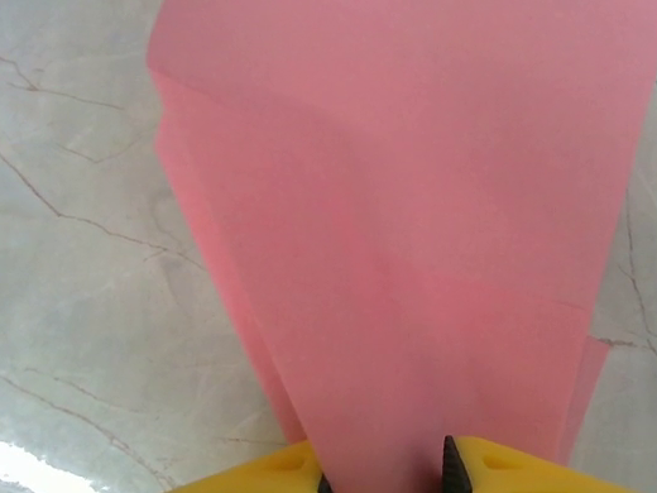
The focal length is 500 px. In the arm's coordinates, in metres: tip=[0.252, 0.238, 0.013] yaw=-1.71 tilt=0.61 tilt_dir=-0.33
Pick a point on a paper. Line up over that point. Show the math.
Paper: pixel (406, 197)
Going straight down, the gripper lands at: (394, 462)
Error right in the image ~ 0.003 m
Error up in the image ~ 0.051 m
Image right, in the arm's axes = (cos(yaw), sin(yaw)) = (cos(-1.71), sin(-1.71)) = (-0.139, -0.990)
Image up, in the arm's axes = (-sin(yaw), cos(yaw)) = (0.990, -0.139)
Move = error right * image right + error up * image up = 0.003 * (-0.139, -0.990) + 0.051 * (0.990, -0.139) = (0.050, -0.010) m
Goal = tip + move = (0.252, 0.238) + (0.050, -0.010) = (0.302, 0.228) m
Length of the move = sqrt(0.050**2 + (-0.010)**2) = 0.051 m
Lined up to begin with (within 0.02 m)? 0.051 >= 0.02, so no
